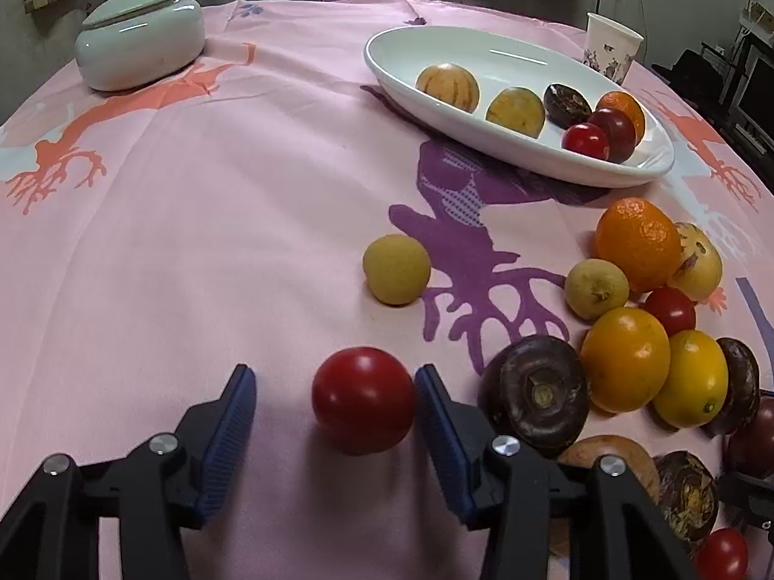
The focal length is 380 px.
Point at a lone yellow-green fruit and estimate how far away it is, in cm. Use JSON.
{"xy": [395, 270], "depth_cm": 13.6}
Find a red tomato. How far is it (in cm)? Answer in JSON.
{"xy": [364, 399], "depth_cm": 9.8}
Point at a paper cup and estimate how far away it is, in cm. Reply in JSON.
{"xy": [610, 44], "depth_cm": 26.9}
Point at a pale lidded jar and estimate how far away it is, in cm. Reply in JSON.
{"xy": [138, 37], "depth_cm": 25.5}
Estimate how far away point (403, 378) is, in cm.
10.4
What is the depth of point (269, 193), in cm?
18.3
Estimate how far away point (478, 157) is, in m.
0.200
